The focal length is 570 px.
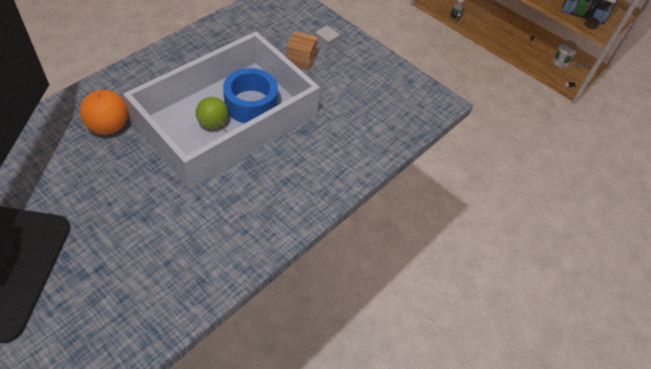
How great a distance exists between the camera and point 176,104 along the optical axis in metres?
1.12

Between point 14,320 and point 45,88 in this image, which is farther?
point 45,88

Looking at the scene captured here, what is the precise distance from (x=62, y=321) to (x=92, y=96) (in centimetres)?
40.1

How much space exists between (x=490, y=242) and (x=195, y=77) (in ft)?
3.86

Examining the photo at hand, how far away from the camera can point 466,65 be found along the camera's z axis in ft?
7.84

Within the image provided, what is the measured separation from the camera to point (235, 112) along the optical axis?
1.09m

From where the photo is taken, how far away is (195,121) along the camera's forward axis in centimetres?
110.2

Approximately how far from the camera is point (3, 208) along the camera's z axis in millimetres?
946

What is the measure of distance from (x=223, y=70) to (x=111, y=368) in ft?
2.00

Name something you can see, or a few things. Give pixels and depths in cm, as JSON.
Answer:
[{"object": "block", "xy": [302, 50], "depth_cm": 117.8}]

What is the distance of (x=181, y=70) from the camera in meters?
1.08

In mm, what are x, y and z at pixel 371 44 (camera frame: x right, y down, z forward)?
(105, -314, 1284)

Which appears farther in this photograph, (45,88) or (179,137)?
(179,137)

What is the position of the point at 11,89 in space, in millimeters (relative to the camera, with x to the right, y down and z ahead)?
(-471, -142, 857)

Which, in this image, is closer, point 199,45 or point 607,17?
point 199,45

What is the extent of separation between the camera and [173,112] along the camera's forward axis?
1.11 m

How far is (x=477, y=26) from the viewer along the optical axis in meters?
2.53

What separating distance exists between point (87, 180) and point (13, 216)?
13.0 centimetres
